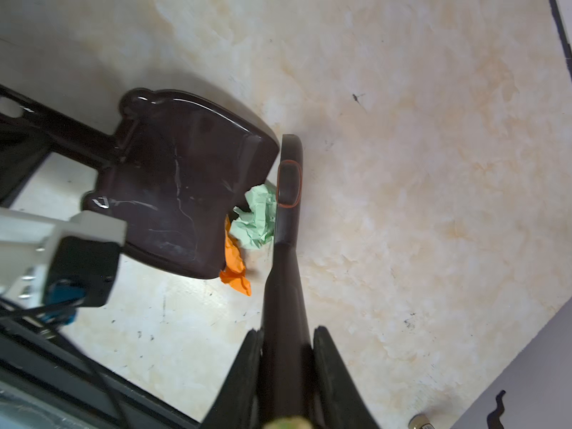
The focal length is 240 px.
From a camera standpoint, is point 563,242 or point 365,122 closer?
point 365,122

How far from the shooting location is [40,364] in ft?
0.866

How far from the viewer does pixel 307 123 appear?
27.0cm

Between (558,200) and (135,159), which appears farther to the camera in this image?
(558,200)

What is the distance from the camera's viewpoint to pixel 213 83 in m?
0.238

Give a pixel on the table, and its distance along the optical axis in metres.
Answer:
[437,186], 0.335 metres

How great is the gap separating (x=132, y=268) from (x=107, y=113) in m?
0.149

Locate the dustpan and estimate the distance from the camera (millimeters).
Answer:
[176,193], 250 millimeters

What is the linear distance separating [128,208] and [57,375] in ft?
0.651

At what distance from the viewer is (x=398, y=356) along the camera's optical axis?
0.393 m

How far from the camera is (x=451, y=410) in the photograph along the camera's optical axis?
46.1 centimetres

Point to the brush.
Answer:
(289,186)

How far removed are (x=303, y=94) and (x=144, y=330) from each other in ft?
1.015

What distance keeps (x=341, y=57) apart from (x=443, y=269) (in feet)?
1.060

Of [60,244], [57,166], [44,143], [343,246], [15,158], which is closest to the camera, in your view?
[60,244]

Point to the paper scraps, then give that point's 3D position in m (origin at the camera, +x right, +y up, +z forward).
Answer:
[256,218], at (-0.033, -0.004, 0.272)

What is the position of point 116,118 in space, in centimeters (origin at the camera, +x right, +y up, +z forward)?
(-16.1, 8.6, 22.6)

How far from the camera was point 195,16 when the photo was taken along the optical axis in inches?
8.69

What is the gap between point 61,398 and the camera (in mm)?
278

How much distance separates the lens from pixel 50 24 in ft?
0.649

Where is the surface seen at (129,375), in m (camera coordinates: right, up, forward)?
(-0.184, -0.177, 0.293)
